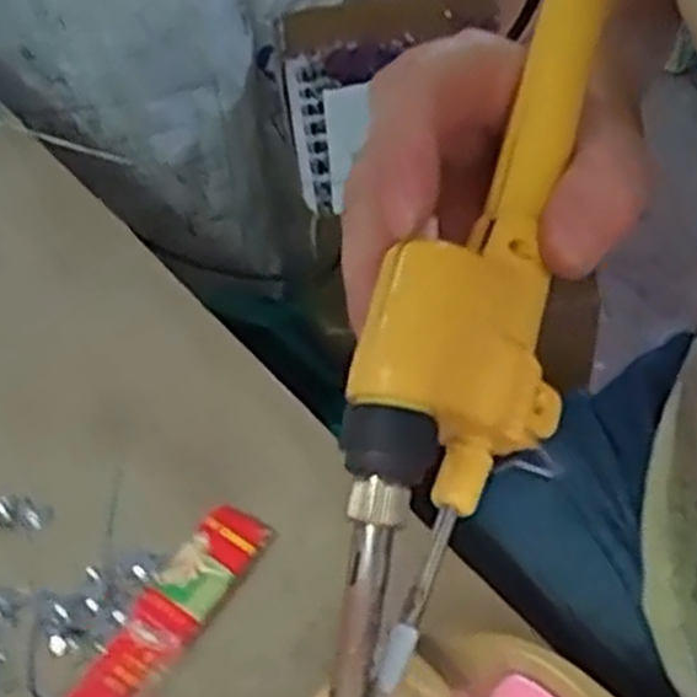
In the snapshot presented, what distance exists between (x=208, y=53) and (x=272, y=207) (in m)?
0.198

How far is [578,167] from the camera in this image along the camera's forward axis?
0.224 metres

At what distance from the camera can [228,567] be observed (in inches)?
12.46

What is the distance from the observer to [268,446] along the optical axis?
36.1 cm

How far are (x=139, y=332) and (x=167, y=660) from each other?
6.40 inches

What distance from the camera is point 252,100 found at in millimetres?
910

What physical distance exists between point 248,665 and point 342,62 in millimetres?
736

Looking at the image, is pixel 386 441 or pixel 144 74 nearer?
pixel 386 441

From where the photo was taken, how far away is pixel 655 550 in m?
0.396

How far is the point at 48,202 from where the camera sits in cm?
42.8

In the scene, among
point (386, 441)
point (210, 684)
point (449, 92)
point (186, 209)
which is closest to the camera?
point (386, 441)

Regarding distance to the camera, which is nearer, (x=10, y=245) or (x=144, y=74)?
(x=10, y=245)

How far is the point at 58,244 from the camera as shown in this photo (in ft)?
1.394

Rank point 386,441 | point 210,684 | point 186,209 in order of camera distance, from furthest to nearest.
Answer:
point 186,209 → point 210,684 → point 386,441

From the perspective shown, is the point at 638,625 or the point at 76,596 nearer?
the point at 76,596

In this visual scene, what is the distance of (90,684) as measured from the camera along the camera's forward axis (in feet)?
0.964

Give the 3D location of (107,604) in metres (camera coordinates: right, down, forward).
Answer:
(-0.078, 0.083, 0.316)

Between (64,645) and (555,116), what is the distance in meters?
0.219

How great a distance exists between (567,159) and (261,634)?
179 mm

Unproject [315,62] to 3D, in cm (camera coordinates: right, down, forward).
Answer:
(-3.2, -27.3, 92.3)

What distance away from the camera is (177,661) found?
301 millimetres

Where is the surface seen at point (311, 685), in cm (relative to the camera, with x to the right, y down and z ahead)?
(-1.1, 10.3, 29.6)

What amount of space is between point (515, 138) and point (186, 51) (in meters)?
0.632
